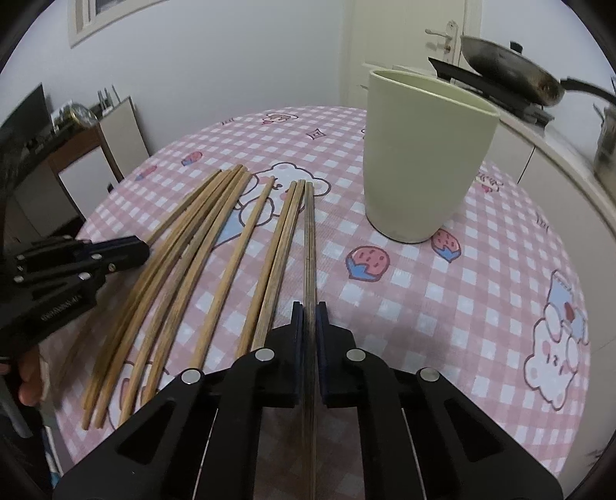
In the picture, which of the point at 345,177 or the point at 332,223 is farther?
the point at 345,177

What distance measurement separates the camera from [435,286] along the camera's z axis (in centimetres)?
13.4

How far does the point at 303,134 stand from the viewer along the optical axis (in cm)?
26.6

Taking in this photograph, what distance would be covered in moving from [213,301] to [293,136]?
8.50 inches

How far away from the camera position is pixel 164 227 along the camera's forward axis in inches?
6.73

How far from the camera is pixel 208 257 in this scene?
0.15 meters

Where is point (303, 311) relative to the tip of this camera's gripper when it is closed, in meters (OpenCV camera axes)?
(-0.003, -0.004, -0.003)

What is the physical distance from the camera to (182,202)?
0.19 meters

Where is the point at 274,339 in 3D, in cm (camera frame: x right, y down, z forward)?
(-1.3, 3.6, 9.2)

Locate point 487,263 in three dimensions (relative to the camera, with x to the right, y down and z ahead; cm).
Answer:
(13.6, 0.9, 14.3)

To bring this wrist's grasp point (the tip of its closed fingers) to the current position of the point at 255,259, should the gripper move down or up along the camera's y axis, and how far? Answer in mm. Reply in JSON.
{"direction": "up", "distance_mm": 31}

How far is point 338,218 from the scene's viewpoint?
172 millimetres

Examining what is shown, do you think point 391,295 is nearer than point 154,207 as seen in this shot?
Yes

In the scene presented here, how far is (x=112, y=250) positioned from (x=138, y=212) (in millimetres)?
82

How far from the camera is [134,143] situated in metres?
0.91

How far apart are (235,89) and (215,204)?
1.41m

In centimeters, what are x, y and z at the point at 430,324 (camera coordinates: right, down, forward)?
(7.0, 4.2, 11.9)

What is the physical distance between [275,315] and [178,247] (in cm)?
8.9

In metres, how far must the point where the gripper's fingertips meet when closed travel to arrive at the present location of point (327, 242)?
0.05

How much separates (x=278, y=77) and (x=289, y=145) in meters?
1.37

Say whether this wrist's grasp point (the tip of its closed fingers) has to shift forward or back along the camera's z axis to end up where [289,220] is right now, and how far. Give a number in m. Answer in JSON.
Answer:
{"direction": "forward", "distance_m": 0.039}

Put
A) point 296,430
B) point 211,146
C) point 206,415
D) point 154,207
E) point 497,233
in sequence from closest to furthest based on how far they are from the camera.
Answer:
1. point 206,415
2. point 296,430
3. point 497,233
4. point 154,207
5. point 211,146

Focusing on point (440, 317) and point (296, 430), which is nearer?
point (296, 430)

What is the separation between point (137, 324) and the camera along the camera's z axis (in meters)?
0.12

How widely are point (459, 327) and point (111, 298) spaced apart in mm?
237

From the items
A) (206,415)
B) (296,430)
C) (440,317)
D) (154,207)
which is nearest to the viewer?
(206,415)

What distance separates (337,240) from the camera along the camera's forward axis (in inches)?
6.27
